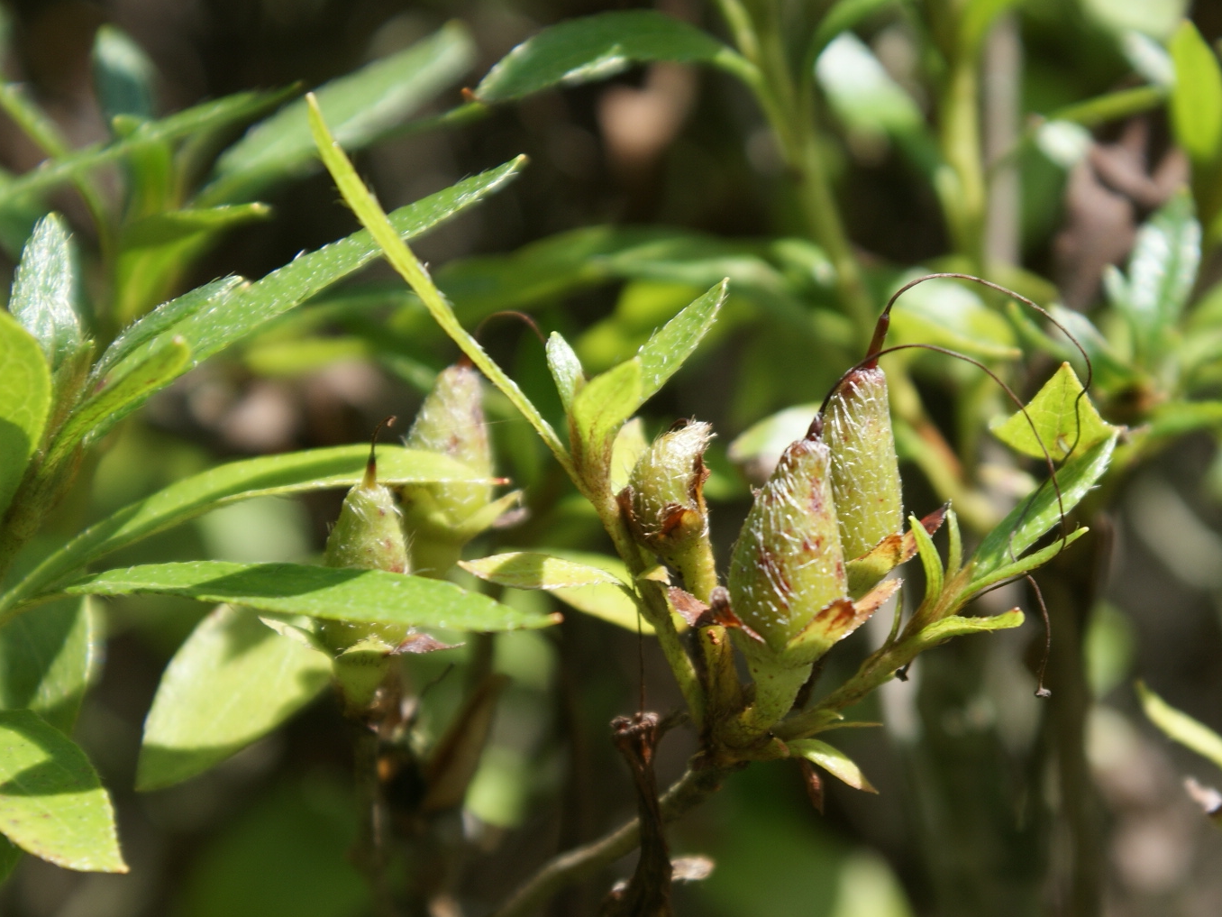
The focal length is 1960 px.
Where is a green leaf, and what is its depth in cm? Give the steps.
Pixel: (315, 593)
Opposite edges: (66, 586), (554, 617)
Size in the image = √((554 - 66)² + (617 - 586)²) = 489 px
True size ≈ 2.4 cm
Depth = focal length · true size / size in the image = 1960 · 2.4 / 489 = 9.6 cm
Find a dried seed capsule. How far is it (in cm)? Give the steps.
Pixel: (365, 552)
Opposite edges: (359, 710), (372, 458)
Size in the image = √((372 - 359)² + (710 - 458)²) = 252 px
True size ≈ 1.4 cm
Depth = focal length · true size / size in the image = 1960 · 1.4 / 252 = 10.9 cm
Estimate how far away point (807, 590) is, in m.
0.098
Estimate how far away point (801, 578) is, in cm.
9.8
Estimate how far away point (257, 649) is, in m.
0.121
